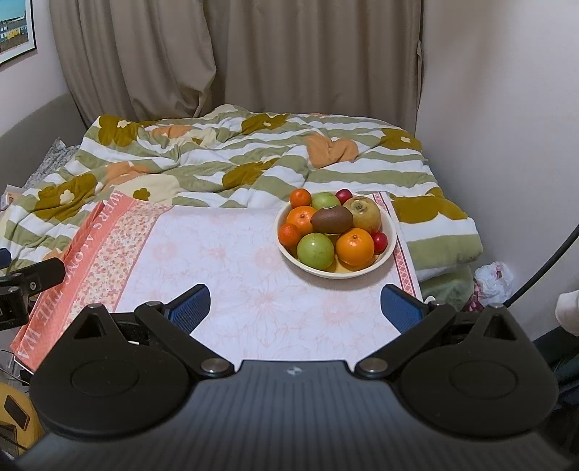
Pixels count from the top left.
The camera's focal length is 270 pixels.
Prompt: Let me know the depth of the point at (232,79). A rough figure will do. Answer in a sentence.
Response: The point at (232,79) sits about 132 cm away.

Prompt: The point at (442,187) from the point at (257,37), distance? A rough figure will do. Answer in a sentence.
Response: It comes to 120 cm.

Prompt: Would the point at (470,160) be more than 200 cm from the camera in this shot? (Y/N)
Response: N

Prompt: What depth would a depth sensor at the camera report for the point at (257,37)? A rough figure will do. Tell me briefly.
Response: Estimated at 118 cm.

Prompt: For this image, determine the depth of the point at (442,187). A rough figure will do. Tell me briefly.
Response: 110 cm.

